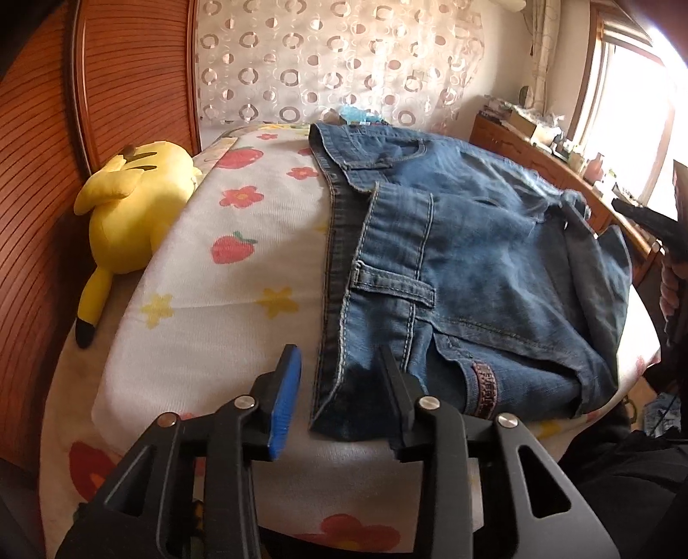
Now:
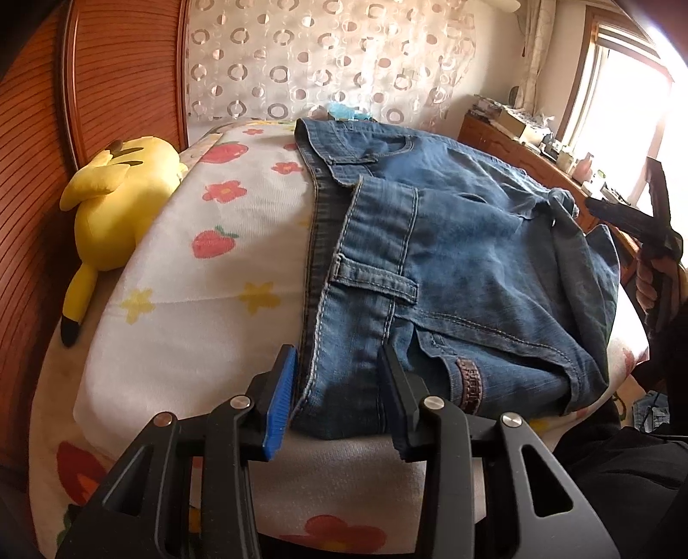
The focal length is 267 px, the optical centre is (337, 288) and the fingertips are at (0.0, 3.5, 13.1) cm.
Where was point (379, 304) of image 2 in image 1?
[400, 307]
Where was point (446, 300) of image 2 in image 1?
[461, 305]
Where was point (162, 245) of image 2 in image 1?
[180, 250]
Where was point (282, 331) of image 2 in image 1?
[302, 335]
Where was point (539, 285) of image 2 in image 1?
[552, 288]
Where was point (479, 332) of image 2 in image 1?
[494, 335]
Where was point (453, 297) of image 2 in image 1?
[468, 302]
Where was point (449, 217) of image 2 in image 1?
[463, 222]
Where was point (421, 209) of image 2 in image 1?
[436, 215]
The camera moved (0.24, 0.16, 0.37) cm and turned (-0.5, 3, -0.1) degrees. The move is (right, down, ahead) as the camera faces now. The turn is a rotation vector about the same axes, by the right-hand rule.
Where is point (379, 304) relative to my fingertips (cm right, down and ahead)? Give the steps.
Match in image 1: (400, 307)
Lens distortion: small
With the camera's turn undone = (400, 307) rotated by (0.5, -3, 0.1) degrees = (385, 305)
Shift in x = 385 − 379 = 6 px, too small to triangulate
Depth by eye ≈ 14.0 cm
Right of the camera = (x − centre x) × depth ÷ focal length = (379 − 337) × 14.0 ÷ 267 = 2.2 cm
Down from the camera = (y − centre y) × depth ÷ focal length = (304 − 288) × 14.0 ÷ 267 = 0.8 cm
Offset = (right, down, depth) − fingertips = (2.2, 0.8, 14.0) − (0.0, 3.5, 13.1) = (2.2, -2.7, 0.9) cm
Between the fingers? no
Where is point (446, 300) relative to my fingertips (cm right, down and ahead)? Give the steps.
Match in image 1: (461, 305)
Lens distortion: small
With the camera's turn undone = (461, 305) rotated by (0.5, -3, 0.1) degrees = (444, 303)
Shift in y = 303 − 300 = 3 px, too small to triangulate
Depth by eye ≈ 15.0 cm
Right of the camera ≈ 6.5 cm
Down from the camera ≈ 0.7 cm
Offset = (right, down, depth) − fingertips = (6.5, 0.7, 15.0) − (0.0, 3.5, 13.1) = (6.5, -2.8, 1.9) cm
Between the fingers? no
